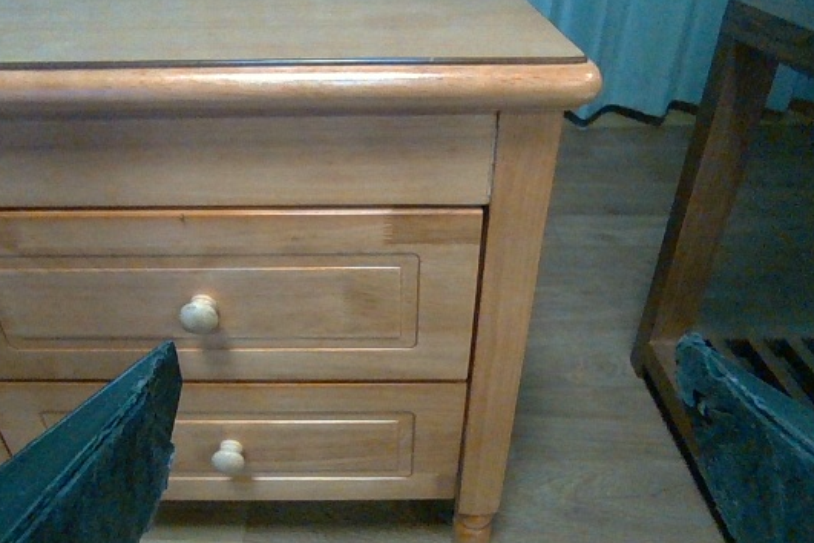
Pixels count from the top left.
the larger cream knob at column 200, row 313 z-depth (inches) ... 16
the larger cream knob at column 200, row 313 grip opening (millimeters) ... 24
